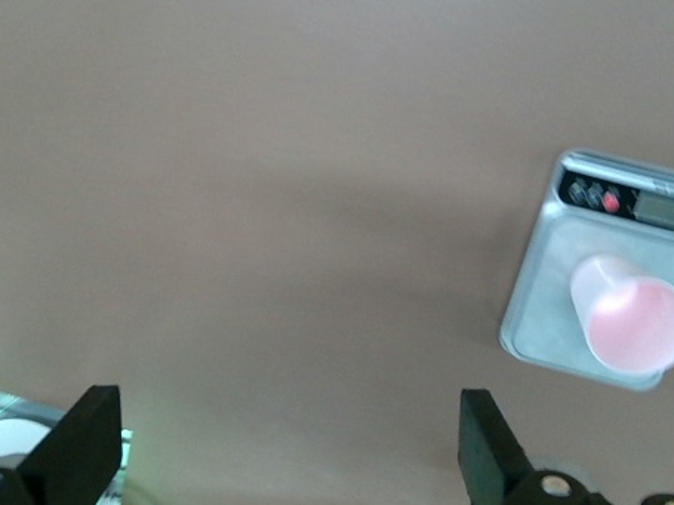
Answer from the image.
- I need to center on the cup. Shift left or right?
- Right
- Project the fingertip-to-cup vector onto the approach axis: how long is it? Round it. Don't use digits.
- Twenty-five centimetres
